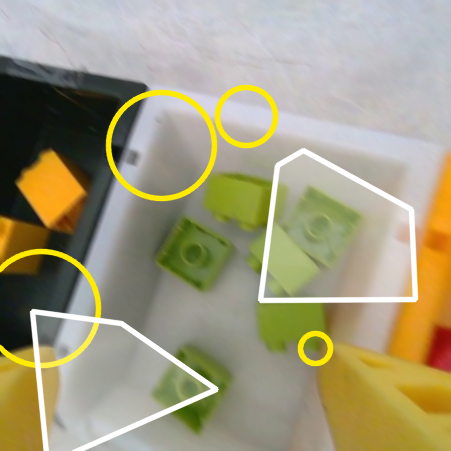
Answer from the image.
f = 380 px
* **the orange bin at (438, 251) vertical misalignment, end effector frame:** Up by 0.8cm.
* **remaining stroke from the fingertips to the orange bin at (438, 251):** 4.1cm.
